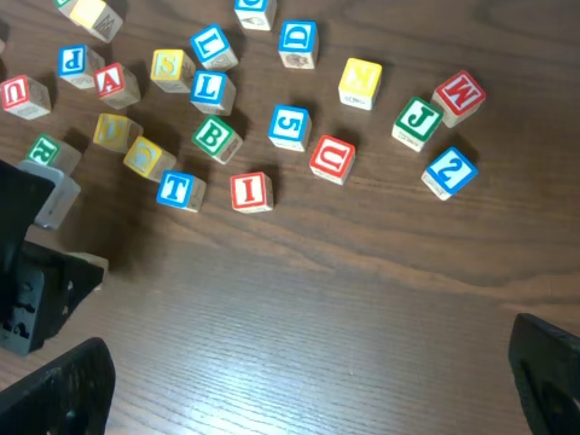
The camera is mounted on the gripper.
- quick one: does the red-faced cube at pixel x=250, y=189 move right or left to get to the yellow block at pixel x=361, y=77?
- right
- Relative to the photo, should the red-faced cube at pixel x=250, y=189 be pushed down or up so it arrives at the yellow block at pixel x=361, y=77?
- up
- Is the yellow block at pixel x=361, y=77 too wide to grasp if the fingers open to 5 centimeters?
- no
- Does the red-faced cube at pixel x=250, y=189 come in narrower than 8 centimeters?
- yes
